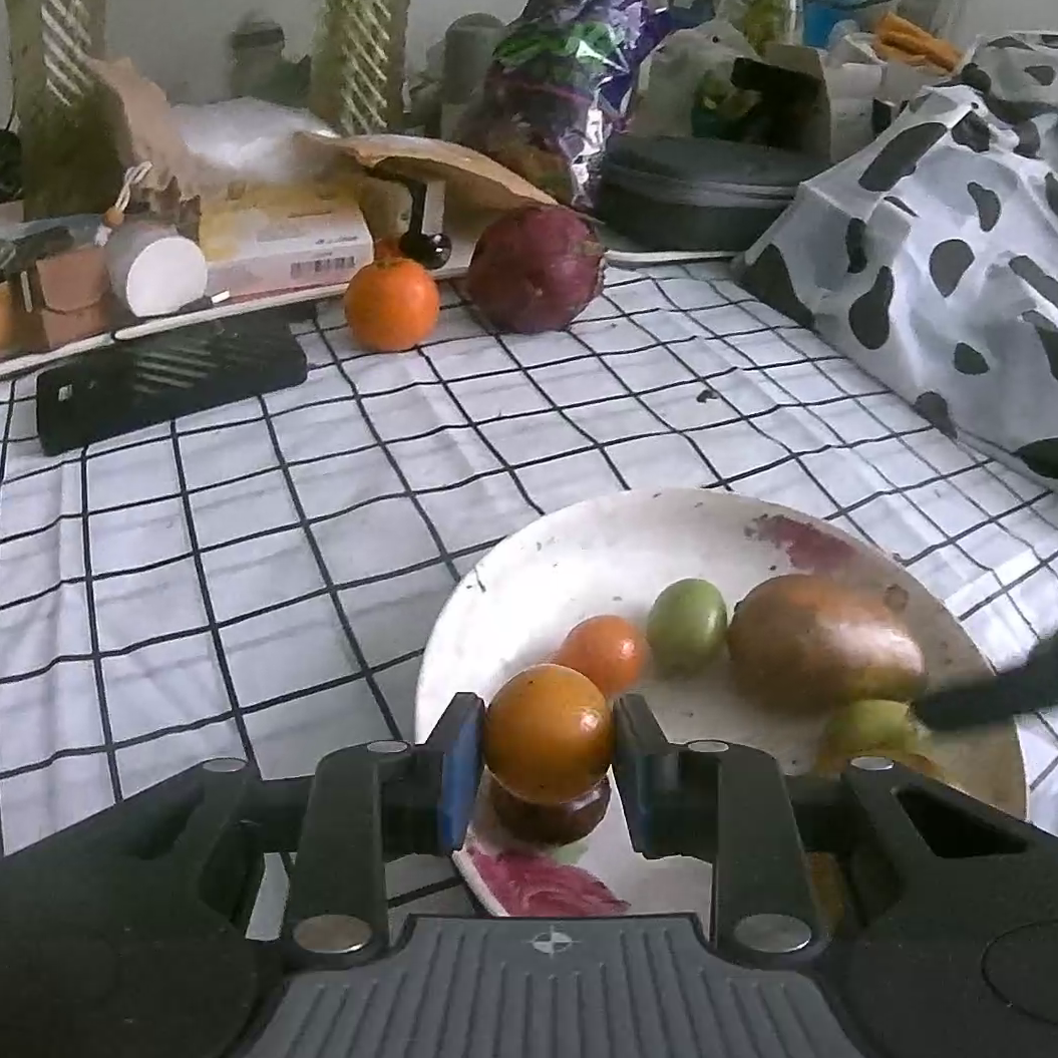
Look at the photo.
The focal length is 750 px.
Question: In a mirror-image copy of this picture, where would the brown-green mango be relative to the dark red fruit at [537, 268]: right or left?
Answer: left

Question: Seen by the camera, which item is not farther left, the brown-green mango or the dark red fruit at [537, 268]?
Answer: the brown-green mango

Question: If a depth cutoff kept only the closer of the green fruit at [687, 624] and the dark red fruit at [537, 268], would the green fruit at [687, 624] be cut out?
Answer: no

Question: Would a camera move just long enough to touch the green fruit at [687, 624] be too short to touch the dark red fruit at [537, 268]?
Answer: yes

